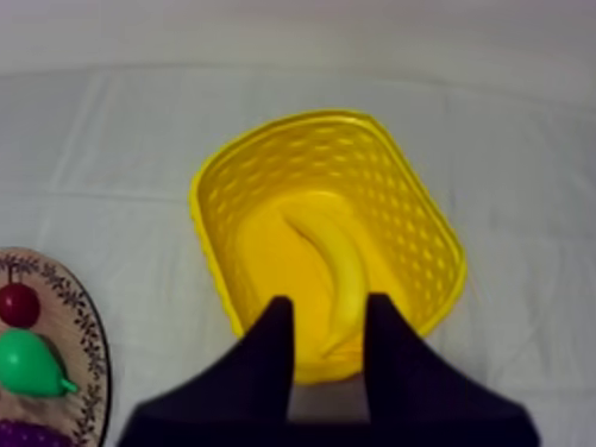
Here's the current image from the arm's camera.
[INFO] measured depth of the yellow basket seen at [327, 118] (centimeters): 40.6
[INFO] the point at [255, 225] depth (from camera) (centimeters): 45.9
[INFO] camera depth of the banana seen at [339, 268] (centimeters): 43.6
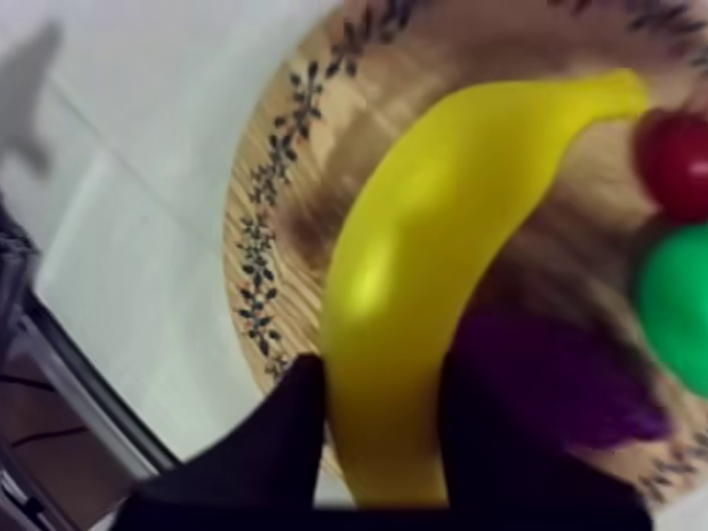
[INFO] measured depth of the point at [260, 324] (centimeters): 29.2
[INFO] the point at [125, 263] depth (from camera) (centimeters): 33.2
[INFO] camera depth of the point at [688, 99] (centimeters): 20.4
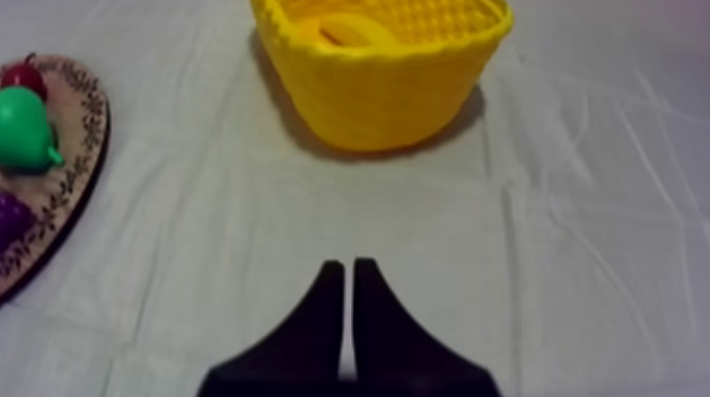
[INFO] measured depth of the basket seen at [380, 77] (centimeters): 25.9
[INFO] the point at [397, 132] depth (from camera) (centimeters): 31.5
[INFO] camera depth of the point at [401, 37] (centimeters): 41.4
